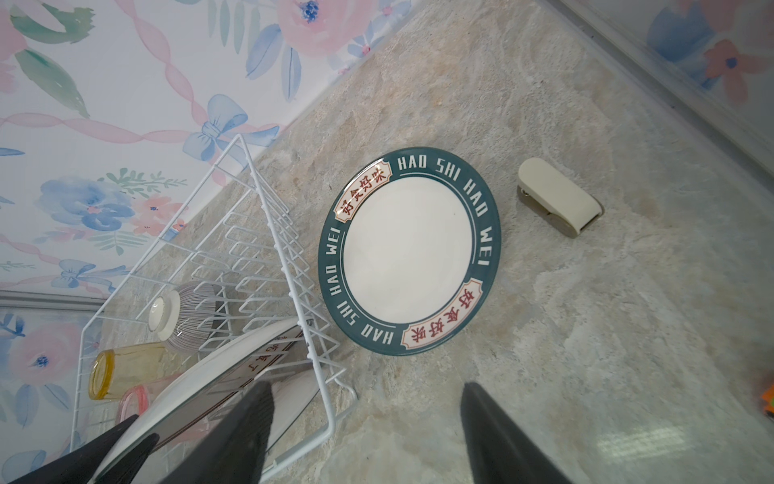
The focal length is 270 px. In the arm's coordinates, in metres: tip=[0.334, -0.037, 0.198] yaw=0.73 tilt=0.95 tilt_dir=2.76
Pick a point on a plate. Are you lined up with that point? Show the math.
Plate: pixel (409, 239)
Where the gripper would land, going straight down: (471, 365)
Offset right in the image ~ -0.046 m
Offset up in the image ~ 0.116 m
Image right, in the arm's axes = (cos(yaw), sin(yaw)) = (cos(0.73), sin(0.73)) = (0.745, 0.667)
Image up, in the arm's axes = (-sin(yaw), cos(yaw)) = (-0.667, 0.745)
Move = offset right * image right + offset up * image up = -0.046 * (0.745, 0.667) + 0.116 * (-0.667, 0.745) = (-0.112, 0.056) m
Goal = tip + move = (0.334, -0.037) + (-0.112, 0.056) = (0.222, 0.019) m
Length of the move = sqrt((-0.112)**2 + 0.056**2) = 0.125 m
Lined up (within 0.02 m)? 0.125 >= 0.02, so no
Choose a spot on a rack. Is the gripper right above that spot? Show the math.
Rack: pixel (246, 257)
Where the gripper would land, going straight down: (471, 365)
Offset right in the image ~ -0.327 m
Offset up in the image ~ 0.143 m
Image right, in the arm's axes = (cos(yaw), sin(yaw)) = (cos(0.73), sin(0.73)) = (0.745, 0.667)
Image up, in the arm's axes = (-sin(yaw), cos(yaw)) = (-0.667, 0.745)
Move = offset right * image right + offset up * image up = -0.327 * (0.745, 0.667) + 0.143 * (-0.667, 0.745) = (-0.339, -0.112) m
Goal = tip + move = (0.334, -0.037) + (-0.339, -0.112) = (-0.005, -0.149) m
Length of the move = sqrt((-0.339)**2 + (-0.112)**2) = 0.357 m
Lined up (within 0.02 m)? 0.357 >= 0.02, so no
